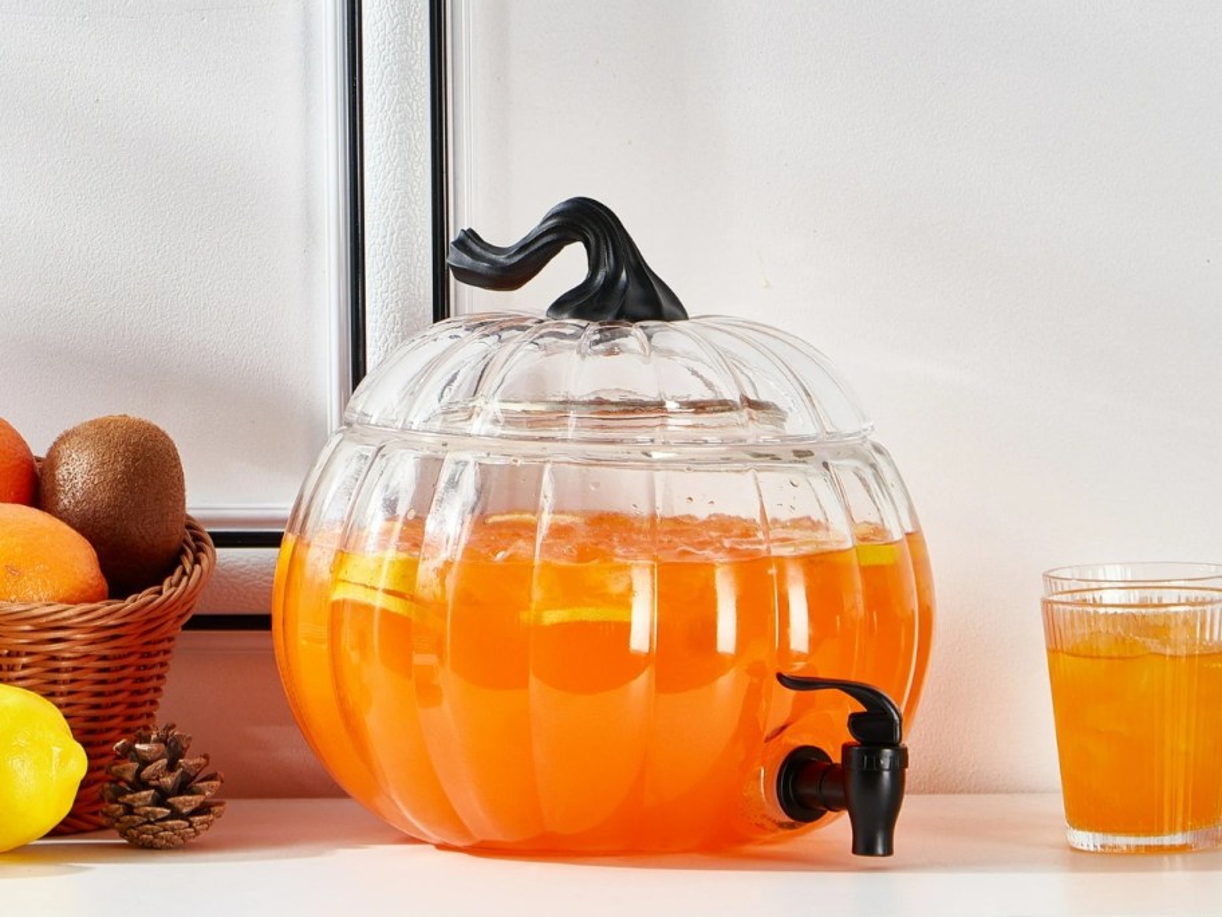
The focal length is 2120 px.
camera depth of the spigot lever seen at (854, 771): 75.4 cm
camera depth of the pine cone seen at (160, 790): 82.5 cm
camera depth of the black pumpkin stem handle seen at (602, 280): 84.0 cm
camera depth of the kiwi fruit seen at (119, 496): 85.8 cm
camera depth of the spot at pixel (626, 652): 76.0 cm
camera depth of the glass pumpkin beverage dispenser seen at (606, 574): 76.5 cm
